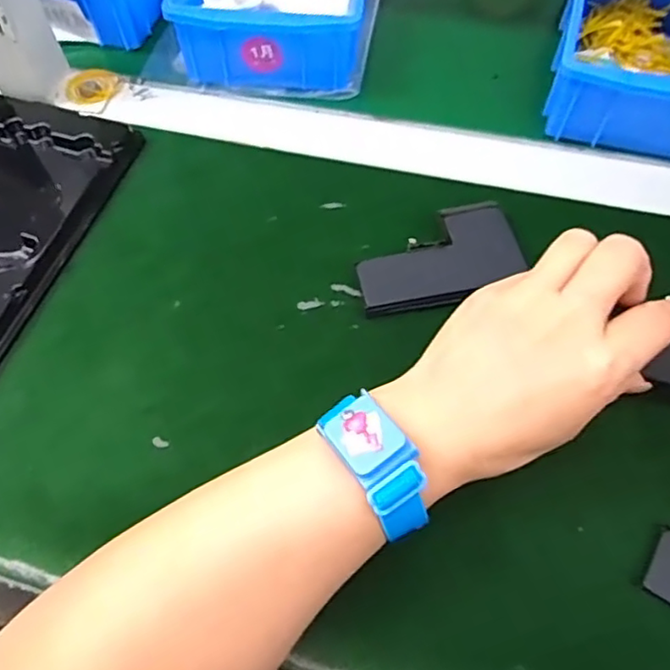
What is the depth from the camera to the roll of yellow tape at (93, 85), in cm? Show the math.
Opposite edges: (63, 91), (123, 82)
Real span parallel to the image plane ≈ 4.6 cm
Span in the image = √((123 - 63)² + (91 - 82)²) = 61 px
Focal length ≈ 620 px
Depth = focal length × real span / span in the image = 620 × 4.6 / 61 = 46.8 cm
